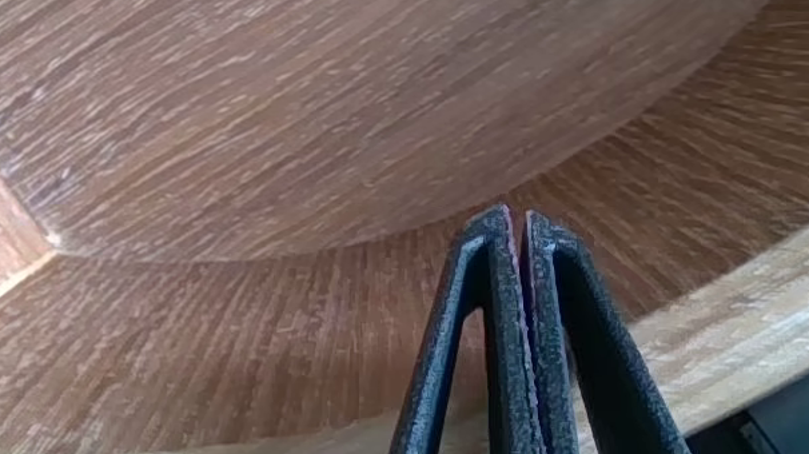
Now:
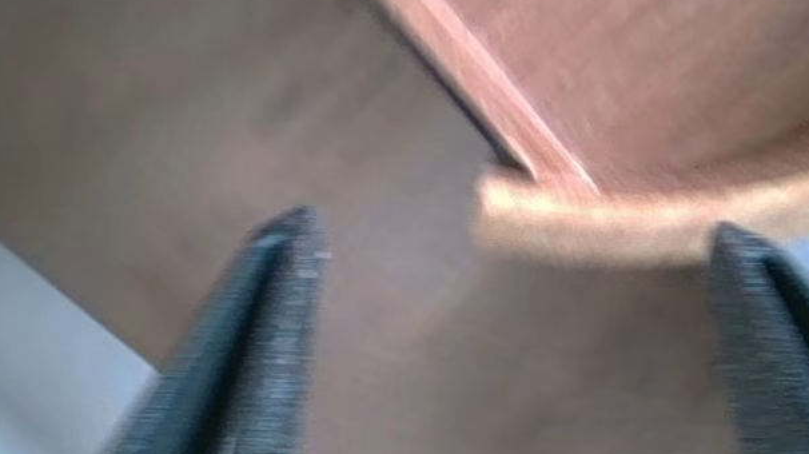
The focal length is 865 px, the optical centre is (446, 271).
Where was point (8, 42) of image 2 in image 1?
out of view
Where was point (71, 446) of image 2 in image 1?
out of view
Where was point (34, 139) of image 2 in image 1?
out of view
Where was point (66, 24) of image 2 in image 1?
out of view
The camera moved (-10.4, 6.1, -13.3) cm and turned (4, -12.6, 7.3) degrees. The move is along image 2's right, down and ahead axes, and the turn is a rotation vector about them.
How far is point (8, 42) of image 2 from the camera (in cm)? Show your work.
In image 1: out of view, so can't triangulate
Depth by eye ≈ 87.4 cm
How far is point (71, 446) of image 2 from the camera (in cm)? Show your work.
In image 1: out of view, so can't triangulate
Depth by eye ≈ 76.5 cm
